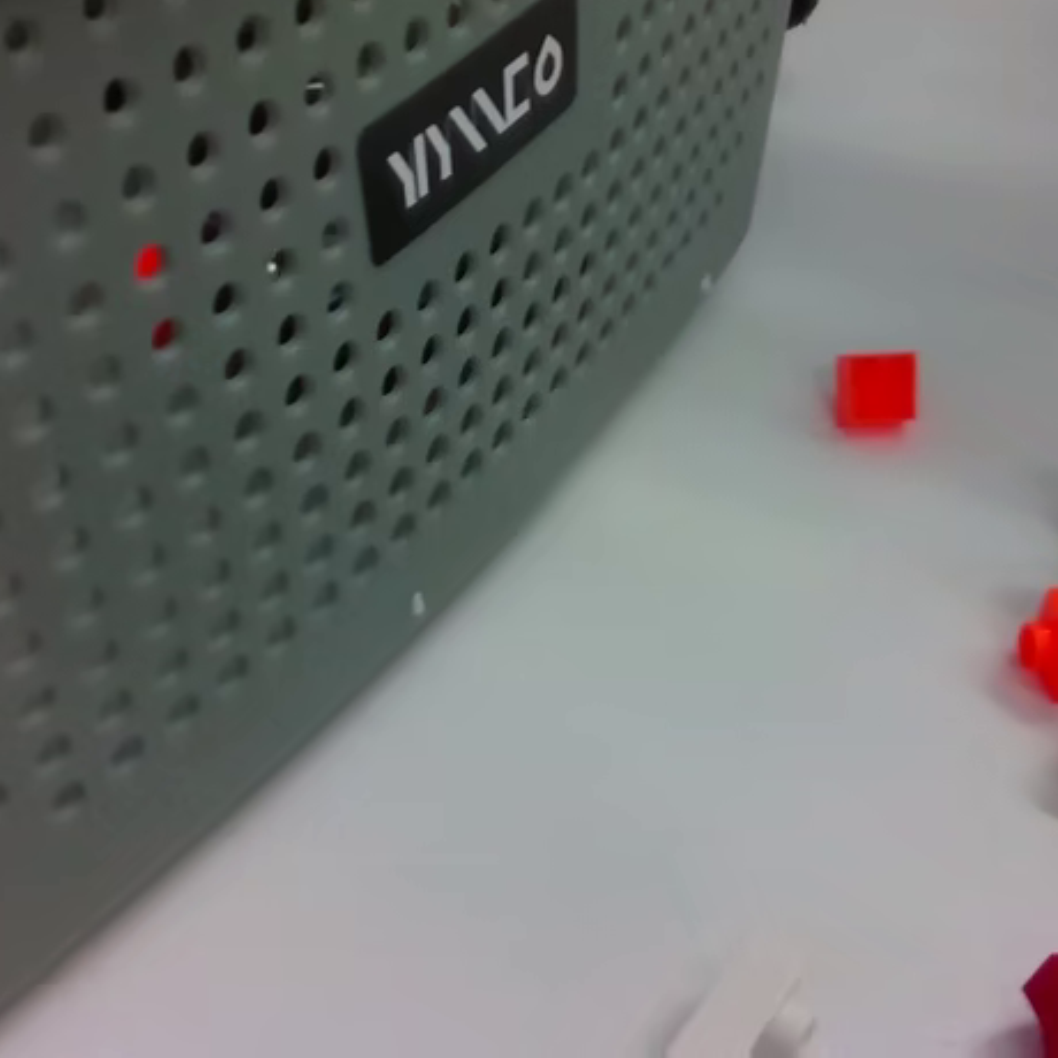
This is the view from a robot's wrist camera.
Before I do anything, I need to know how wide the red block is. 18 mm
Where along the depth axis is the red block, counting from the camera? 317 mm
